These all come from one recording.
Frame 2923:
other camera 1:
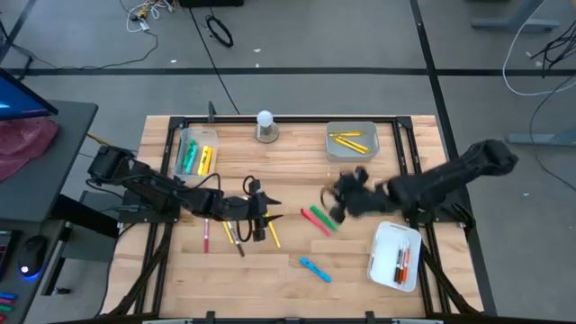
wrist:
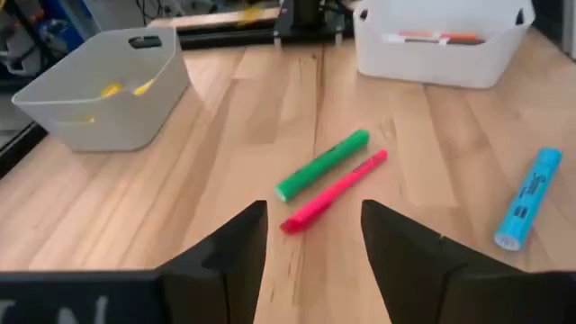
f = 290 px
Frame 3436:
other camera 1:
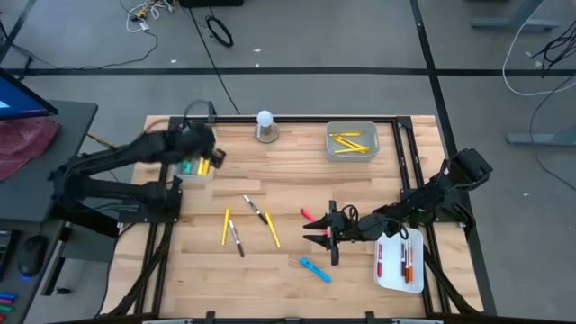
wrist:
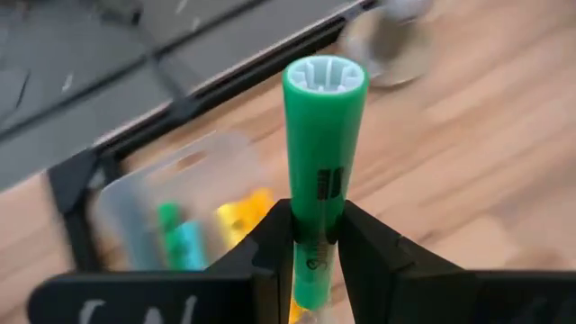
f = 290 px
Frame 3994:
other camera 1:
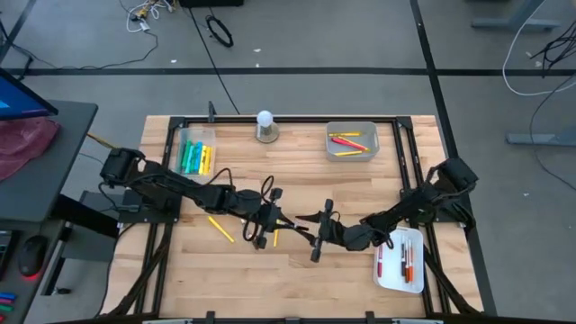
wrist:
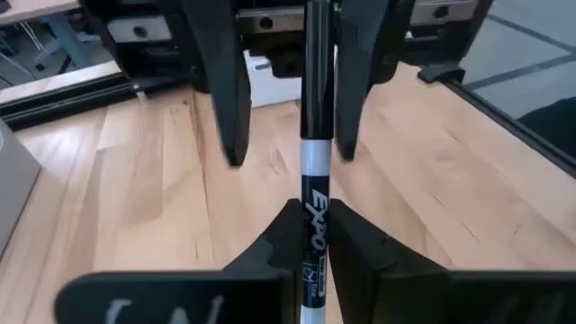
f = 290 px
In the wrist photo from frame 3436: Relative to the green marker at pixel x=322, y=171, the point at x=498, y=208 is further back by 7.8 inches.
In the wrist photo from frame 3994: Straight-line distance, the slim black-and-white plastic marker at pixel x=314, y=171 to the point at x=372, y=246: 1.3 inches.
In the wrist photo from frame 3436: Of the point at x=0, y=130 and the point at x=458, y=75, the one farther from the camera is the point at x=0, y=130.
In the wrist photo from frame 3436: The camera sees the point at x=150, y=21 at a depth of 56.8 inches.
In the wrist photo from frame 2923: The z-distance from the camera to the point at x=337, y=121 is 14.1 inches.
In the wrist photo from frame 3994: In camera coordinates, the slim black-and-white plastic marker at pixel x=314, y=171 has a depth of 3.7 inches.
